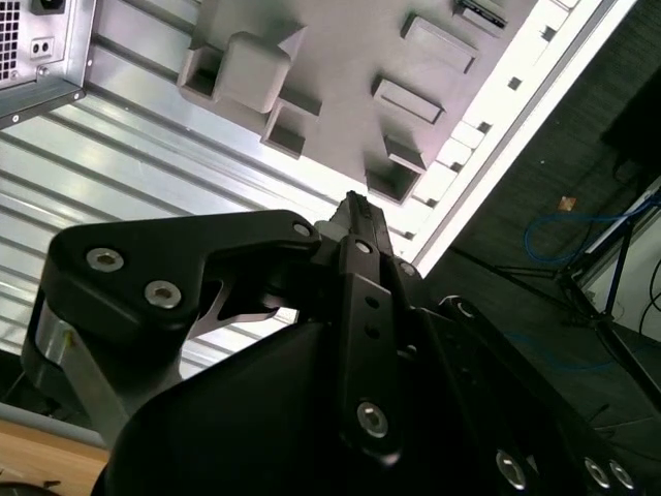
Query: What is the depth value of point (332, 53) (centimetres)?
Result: 30.9 cm
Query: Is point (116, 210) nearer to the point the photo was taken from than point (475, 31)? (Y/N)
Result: N
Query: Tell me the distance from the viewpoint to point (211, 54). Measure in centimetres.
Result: 30.5 cm
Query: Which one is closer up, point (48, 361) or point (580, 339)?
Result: Point (48, 361)
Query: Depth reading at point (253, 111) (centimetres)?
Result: 33.6 cm
